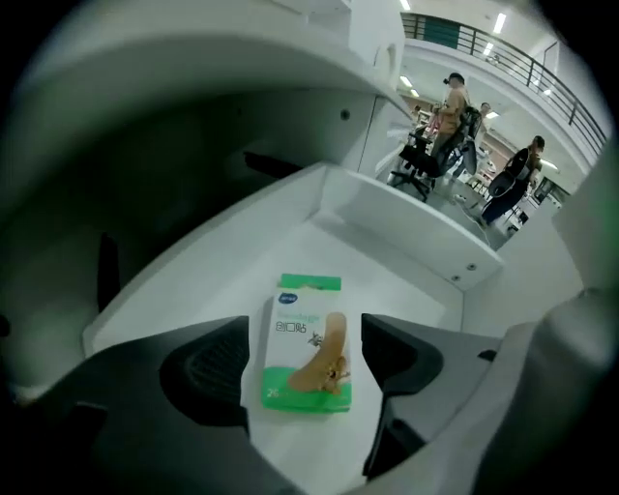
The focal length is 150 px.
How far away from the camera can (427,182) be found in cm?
168.4

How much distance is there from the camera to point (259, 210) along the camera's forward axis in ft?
0.54

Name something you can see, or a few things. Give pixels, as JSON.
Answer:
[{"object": "drawer", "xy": [406, 243]}, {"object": "plaster box", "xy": [308, 341]}]

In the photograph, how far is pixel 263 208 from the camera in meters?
0.17

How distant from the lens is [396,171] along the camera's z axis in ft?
5.67

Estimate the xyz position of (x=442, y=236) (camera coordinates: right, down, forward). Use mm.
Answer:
(193, -14, 171)

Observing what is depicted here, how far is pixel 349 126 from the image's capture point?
0.577ft

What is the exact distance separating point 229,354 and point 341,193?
243 millimetres

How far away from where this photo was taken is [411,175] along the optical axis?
157.5cm

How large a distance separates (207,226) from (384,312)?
22.6 centimetres

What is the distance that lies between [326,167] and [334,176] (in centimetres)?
1.9

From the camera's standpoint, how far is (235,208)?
0.480 ft

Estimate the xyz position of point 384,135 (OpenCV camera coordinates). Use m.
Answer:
(0.134, -0.198, 0.210)

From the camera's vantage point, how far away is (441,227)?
6.53 inches
